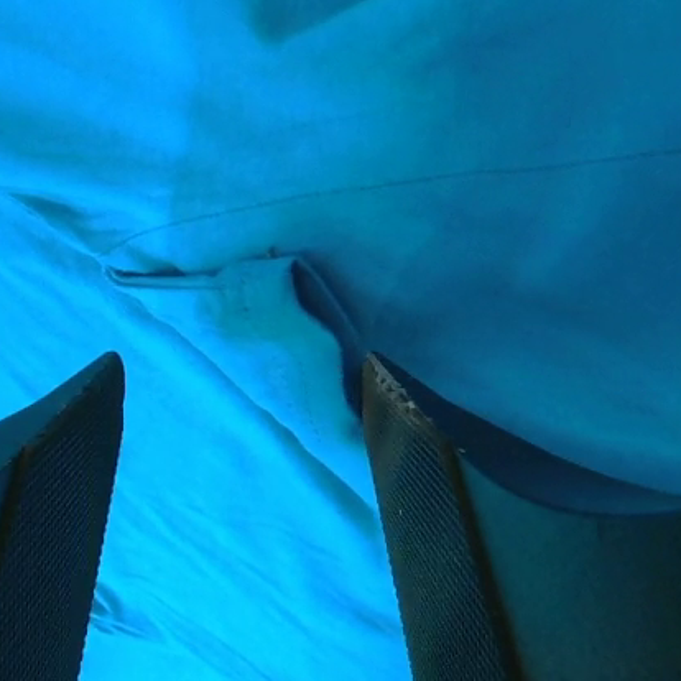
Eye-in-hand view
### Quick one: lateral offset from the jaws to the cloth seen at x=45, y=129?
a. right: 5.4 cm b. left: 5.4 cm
b

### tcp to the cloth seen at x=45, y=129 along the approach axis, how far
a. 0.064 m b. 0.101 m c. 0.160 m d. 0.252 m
a

